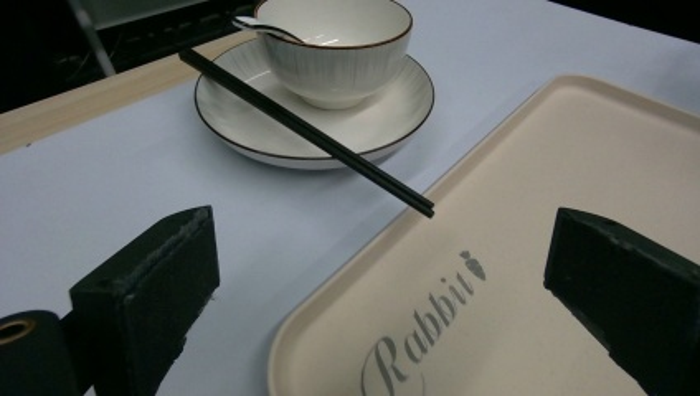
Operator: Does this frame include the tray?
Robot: Yes.
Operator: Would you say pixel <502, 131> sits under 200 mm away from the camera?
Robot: No.
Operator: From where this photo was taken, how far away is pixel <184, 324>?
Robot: 73 mm.
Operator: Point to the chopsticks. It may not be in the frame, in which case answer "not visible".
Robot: <314, 137>
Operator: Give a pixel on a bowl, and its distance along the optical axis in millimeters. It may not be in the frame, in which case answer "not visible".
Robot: <334, 50>, 223 mm
